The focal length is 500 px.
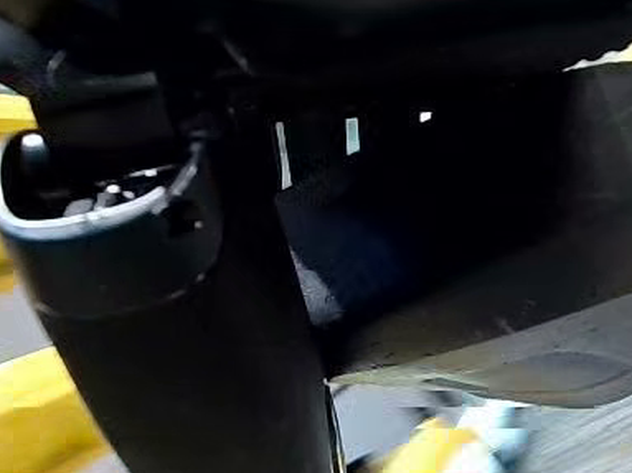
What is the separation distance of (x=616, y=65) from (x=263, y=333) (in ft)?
0.233

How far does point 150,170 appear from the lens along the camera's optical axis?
0.063 meters

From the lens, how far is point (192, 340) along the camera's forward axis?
2.71 inches

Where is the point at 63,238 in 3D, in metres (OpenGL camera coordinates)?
(-0.031, 0.000, -0.062)

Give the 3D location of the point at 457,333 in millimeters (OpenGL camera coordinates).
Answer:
(27, -19, -94)

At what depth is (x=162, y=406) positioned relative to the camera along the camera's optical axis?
2.91 inches

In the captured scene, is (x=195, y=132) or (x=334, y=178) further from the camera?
(x=334, y=178)

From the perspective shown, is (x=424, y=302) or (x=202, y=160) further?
(x=424, y=302)

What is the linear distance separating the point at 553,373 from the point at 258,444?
0.063 metres

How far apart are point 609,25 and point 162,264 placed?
0.212 feet

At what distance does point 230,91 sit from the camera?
62mm

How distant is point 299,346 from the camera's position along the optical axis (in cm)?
8.4

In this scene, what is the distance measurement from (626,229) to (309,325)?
0.183 ft

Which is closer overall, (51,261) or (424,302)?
(51,261)

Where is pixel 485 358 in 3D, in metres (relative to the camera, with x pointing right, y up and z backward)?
(0.033, -0.024, -0.096)

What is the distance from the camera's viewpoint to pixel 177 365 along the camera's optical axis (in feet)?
0.230

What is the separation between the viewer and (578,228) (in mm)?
81

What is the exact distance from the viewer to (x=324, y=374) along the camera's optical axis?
90 mm

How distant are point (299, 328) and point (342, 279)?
1.6 cm

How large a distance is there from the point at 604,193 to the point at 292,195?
5.6 centimetres

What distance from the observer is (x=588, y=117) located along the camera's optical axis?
3.11 inches
